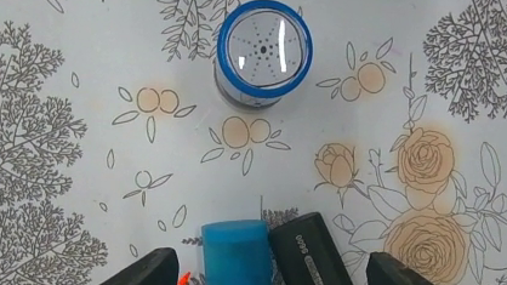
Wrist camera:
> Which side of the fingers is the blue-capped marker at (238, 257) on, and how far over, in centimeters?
Left 1.3 centimetres
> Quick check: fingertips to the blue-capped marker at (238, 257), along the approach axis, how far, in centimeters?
2.0 centimetres
